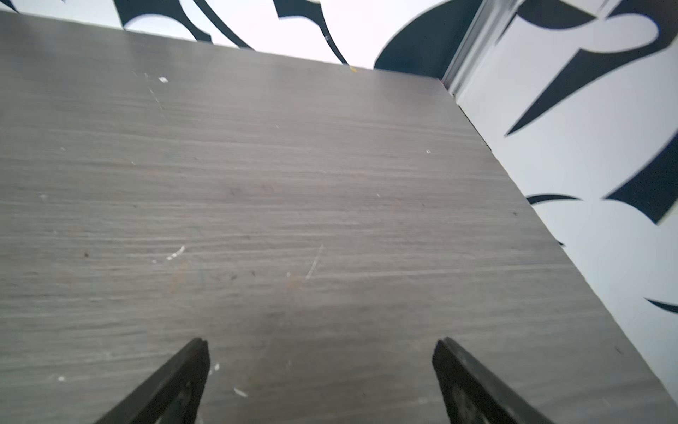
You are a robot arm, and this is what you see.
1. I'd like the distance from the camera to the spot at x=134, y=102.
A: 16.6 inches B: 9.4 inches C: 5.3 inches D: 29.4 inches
B
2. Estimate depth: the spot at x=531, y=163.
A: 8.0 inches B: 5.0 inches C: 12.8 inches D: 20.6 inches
C
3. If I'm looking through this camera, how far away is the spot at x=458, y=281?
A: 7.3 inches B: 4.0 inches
A
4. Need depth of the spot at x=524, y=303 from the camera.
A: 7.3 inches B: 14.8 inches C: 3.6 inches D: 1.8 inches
A
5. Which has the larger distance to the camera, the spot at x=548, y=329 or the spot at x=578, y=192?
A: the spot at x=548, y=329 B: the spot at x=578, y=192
B
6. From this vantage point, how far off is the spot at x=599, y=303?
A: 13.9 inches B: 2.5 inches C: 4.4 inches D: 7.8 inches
D
